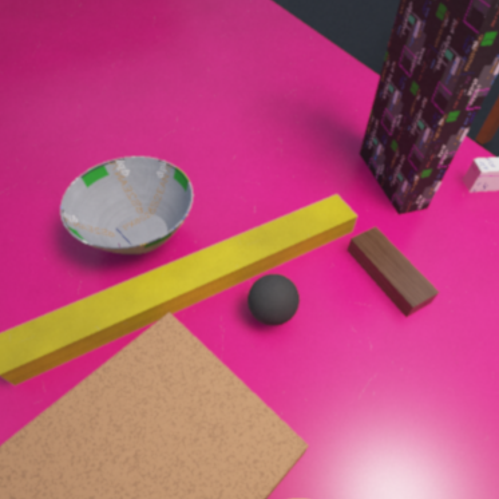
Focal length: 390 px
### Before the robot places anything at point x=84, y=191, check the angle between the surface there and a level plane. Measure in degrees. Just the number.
60

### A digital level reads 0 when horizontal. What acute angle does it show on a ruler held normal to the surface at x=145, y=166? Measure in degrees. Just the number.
27

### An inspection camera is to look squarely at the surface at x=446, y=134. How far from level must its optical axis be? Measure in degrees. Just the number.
0

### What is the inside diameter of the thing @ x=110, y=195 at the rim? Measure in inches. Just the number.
4

